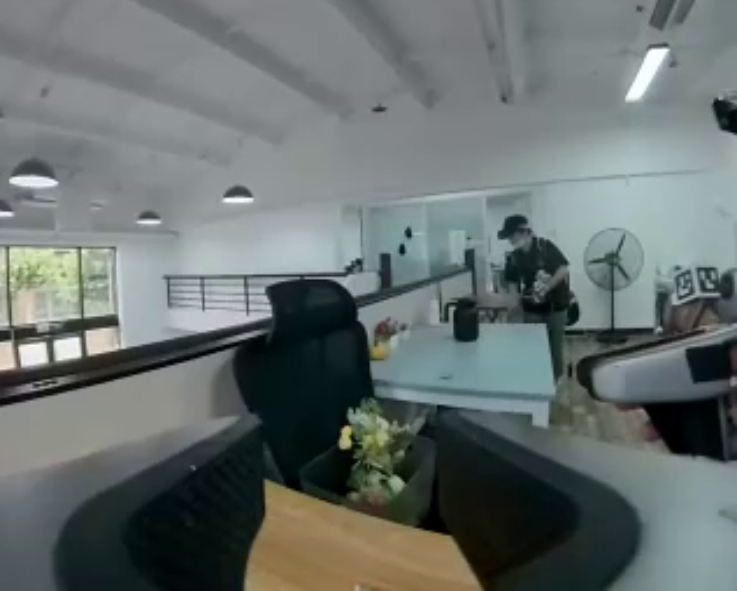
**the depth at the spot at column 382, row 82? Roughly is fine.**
~447 cm.

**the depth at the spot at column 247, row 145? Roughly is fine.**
~627 cm.

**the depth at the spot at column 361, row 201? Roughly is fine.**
~568 cm.

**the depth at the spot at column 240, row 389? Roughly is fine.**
~83 cm.

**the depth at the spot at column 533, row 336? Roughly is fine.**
~182 cm.

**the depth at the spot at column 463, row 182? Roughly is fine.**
~502 cm.

